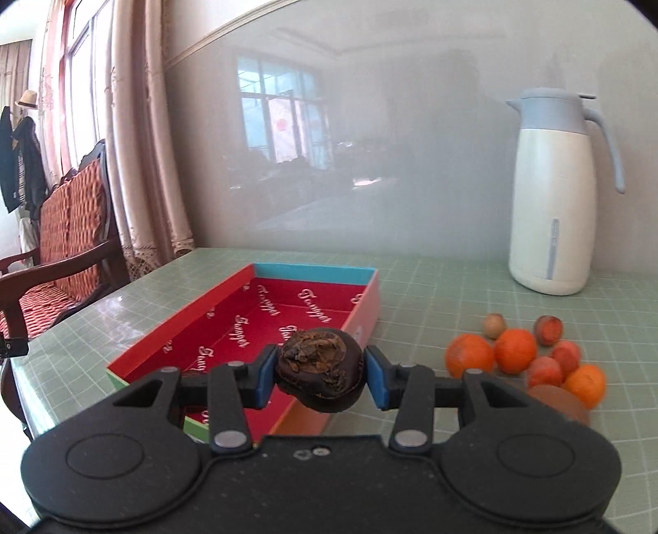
Camera distance of the spot at pixel column 176, row 279? Answer: 54.6 cm.
Camera distance of the red-lined box at column 263, row 316? Answer: 37.8 cm.
Camera distance of the brown kiwi at column 560, row 403? Answer: 13.9 cm.
Camera distance of the spot at pixel column 417, row 93? Answer: 41.9 cm.
Camera distance of the spot at pixel column 288, row 325? Answer: 35.4 cm.
